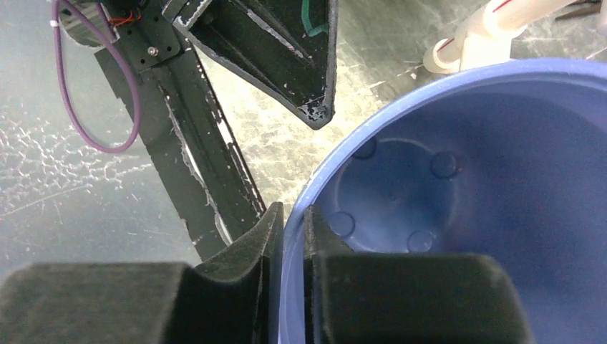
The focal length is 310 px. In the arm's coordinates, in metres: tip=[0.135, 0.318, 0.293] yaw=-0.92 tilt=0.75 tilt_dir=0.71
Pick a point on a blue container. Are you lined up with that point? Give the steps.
Blue container: at (467, 193)
Going straight down, the gripper lands at: (297, 209)
Offset right in the picture ≈ 0.124 m
Offset up in the picture ≈ -0.012 m (as if seen from straight overhead; perspective puts the point's pixel above the landing spot)
Picture right, in the arm's axes = (cos(yaw), sin(yaw)) = (cos(-0.92), sin(-0.92)) = (0.606, -0.796)
Picture up, in the arm's axes = (-sin(yaw), cos(yaw)) = (0.796, 0.606)
Move = offset right × picture right + offset up × picture up = 0.124 × (0.606, -0.796) + (-0.012) × (0.796, 0.606) = (0.066, -0.106) m
New position = tip + move = (0.135, 0.318) + (0.066, -0.106) = (0.201, 0.212) m
Length of the move = √(0.066² + (-0.106)²) = 0.125 m
Lined up (within 0.02 m)? 0.125 ≥ 0.02, so no
